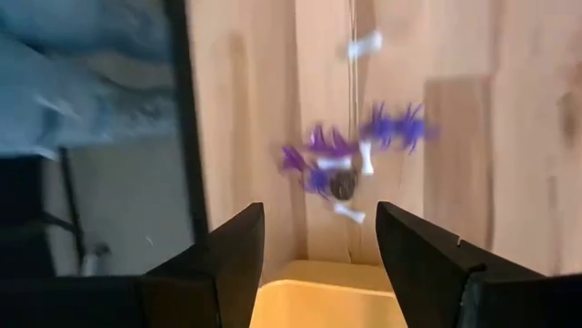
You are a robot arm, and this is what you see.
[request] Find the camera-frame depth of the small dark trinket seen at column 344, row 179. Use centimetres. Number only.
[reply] 22.2
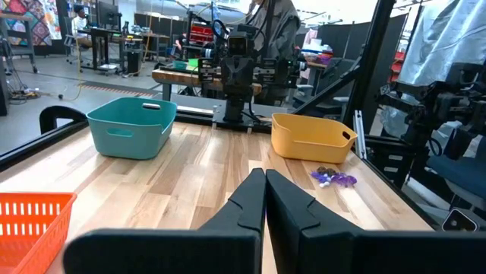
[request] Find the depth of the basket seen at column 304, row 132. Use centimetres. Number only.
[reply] 72.0
